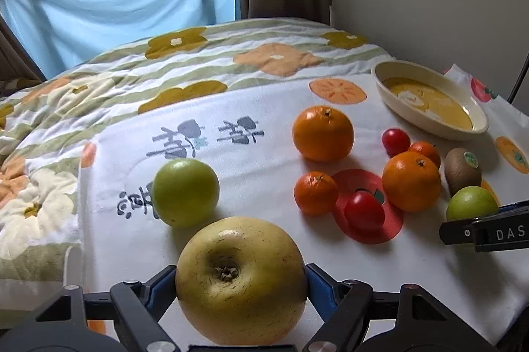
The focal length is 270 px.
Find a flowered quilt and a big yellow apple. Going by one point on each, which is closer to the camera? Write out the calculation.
Flowered quilt: pixel (19, 146), depth ≈ 67.3 cm
Big yellow apple: pixel (241, 283), depth ≈ 11.5 cm
Comparison: 11.5 < 67.3
Answer: big yellow apple
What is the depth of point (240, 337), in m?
0.115
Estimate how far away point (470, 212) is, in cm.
16.3
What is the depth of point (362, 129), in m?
0.299
